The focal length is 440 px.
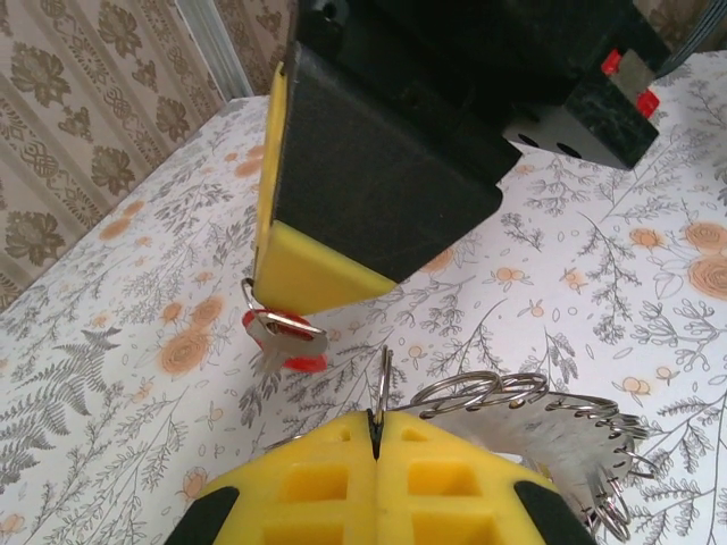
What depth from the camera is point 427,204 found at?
10.3 cm

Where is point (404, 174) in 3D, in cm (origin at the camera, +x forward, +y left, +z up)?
(9.8, -0.8, 2.2)

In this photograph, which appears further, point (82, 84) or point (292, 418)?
point (82, 84)

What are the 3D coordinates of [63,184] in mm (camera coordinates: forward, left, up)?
(564, 392, 114)

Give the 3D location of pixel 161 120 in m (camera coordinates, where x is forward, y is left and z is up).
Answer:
(0.691, 0.323, 0.240)

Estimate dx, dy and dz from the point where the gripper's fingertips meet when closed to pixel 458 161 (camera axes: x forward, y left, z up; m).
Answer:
(0.008, -0.019, 0.060)

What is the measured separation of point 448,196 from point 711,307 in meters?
0.268

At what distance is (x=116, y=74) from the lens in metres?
0.618

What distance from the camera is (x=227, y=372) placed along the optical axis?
1.113 feet

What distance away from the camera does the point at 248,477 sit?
6.6 centimetres

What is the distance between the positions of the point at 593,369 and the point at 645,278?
85 mm

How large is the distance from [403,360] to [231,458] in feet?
0.430

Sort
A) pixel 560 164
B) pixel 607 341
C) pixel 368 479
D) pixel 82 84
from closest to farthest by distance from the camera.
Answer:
pixel 368 479 < pixel 607 341 < pixel 560 164 < pixel 82 84

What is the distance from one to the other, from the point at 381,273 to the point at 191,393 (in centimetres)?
27.9

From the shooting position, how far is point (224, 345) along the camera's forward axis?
14.21 inches

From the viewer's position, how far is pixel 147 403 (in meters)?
0.338

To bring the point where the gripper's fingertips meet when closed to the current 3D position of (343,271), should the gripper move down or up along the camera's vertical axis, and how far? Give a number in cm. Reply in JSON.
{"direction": "up", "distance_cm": 3.5}

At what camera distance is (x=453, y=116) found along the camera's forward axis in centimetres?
9.8

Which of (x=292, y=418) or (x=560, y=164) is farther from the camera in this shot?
(x=560, y=164)

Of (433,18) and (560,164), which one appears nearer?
(433,18)

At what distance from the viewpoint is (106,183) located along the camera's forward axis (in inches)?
24.31

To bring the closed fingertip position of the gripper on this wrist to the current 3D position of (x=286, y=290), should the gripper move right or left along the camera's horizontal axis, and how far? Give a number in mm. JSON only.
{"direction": "left", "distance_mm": 23}

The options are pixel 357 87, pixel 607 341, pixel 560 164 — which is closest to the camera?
pixel 357 87

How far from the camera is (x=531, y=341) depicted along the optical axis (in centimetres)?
29.3

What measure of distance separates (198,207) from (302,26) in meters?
0.484

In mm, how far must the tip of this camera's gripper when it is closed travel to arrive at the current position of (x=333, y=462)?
24

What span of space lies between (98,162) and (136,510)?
0.498 meters
